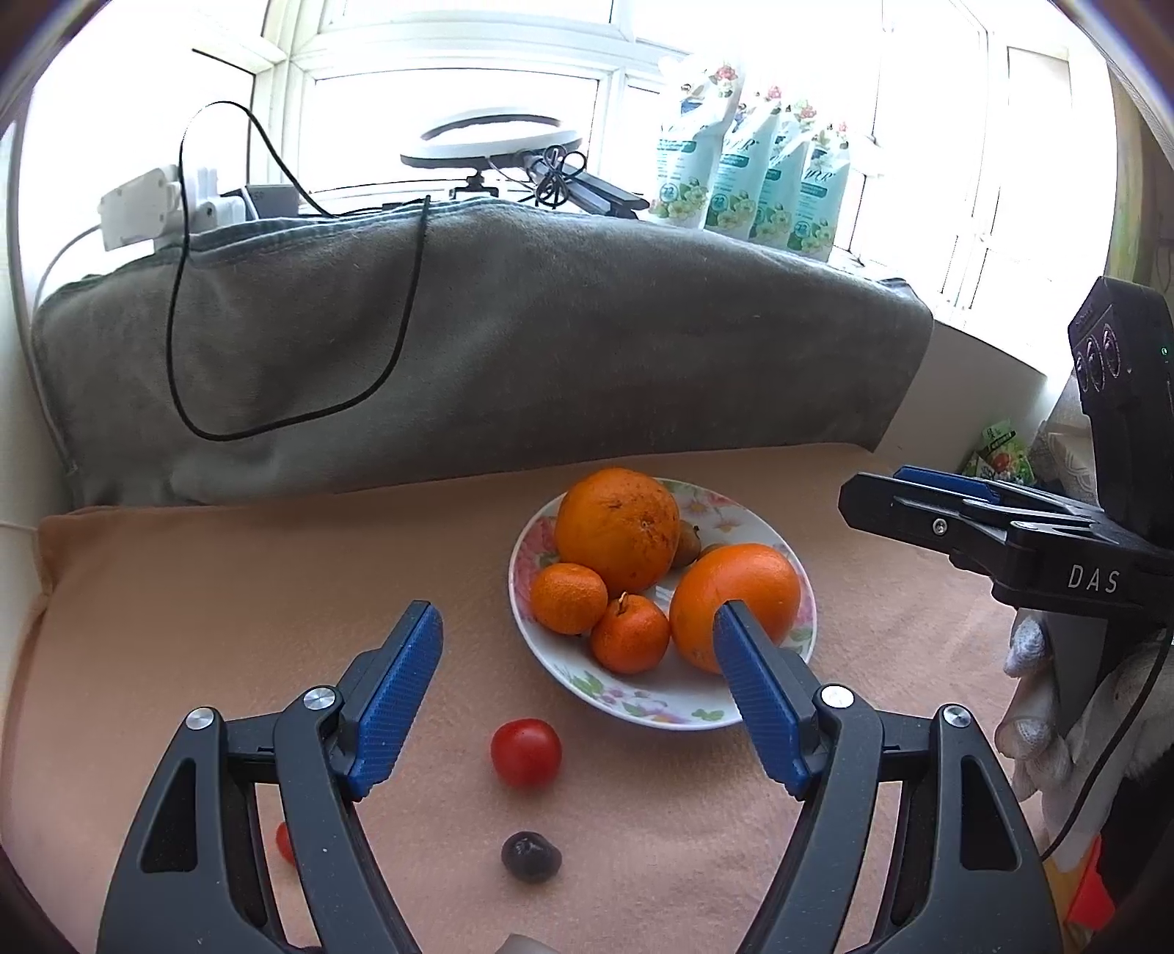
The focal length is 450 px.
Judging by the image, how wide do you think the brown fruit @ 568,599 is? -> 3.7 cm
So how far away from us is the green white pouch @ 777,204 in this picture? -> 42.1 cm
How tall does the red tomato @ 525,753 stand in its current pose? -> 2.4 cm
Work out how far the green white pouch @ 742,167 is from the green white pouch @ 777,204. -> 6.6 cm
